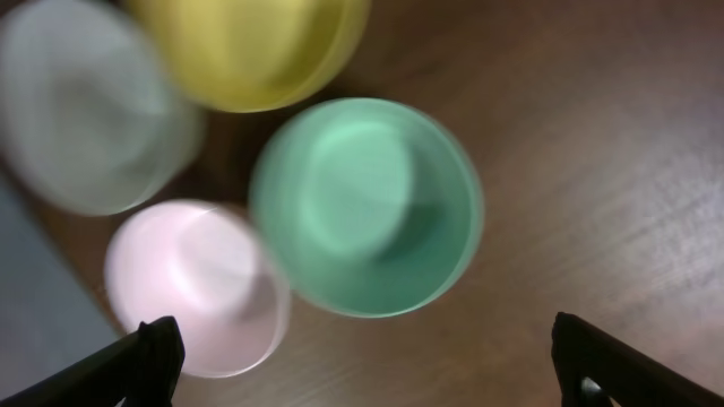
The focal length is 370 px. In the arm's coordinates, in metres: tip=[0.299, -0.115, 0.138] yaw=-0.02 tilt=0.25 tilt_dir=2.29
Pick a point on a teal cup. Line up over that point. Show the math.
Teal cup: pixel (368, 210)
Where the gripper would land: (398, 202)
Gap right in the image ~ -0.019 m
Gap up in the image ~ -0.006 m
Image right, in the arm's axes = (cos(yaw), sin(yaw)) = (cos(-0.02), sin(-0.02)) = (1.000, -0.020)
Image up, in the arm's axes = (-sin(yaw), cos(yaw)) = (0.020, 1.000)
Move = gap right * image right + gap up * image up = -0.019 * (1.000, -0.020) + (-0.006) * (0.020, 1.000) = (-0.019, -0.006) m
New position = tip + move = (0.299, -0.115) + (-0.019, -0.006) = (0.280, -0.121) m
Length of the move = sqrt((-0.019)**2 + (-0.006)**2) = 0.01992 m
Lined up before the move (within 0.02 m)? 0.01992 < 0.02, so yes
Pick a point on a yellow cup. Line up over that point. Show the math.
Yellow cup: pixel (252, 52)
Where the gripper would land: (398, 202)
Gap right in the image ~ -0.092 m
Gap up in the image ~ 0.092 m
Image right, in the arm's axes = (cos(yaw), sin(yaw)) = (cos(-0.02), sin(-0.02)) = (1.000, -0.020)
Image up, in the arm's axes = (-sin(yaw), cos(yaw)) = (0.020, 1.000)
Move = gap right * image right + gap up * image up = -0.092 * (1.000, -0.020) + 0.092 * (0.020, 1.000) = (-0.090, 0.094) m
New position = tip + move = (0.299, -0.115) + (-0.090, 0.094) = (0.209, -0.021) m
Length of the move = sqrt((-0.090)**2 + 0.094**2) = 0.130 m
Lined up before the move (within 0.02 m)? 0.130 >= 0.02, so no
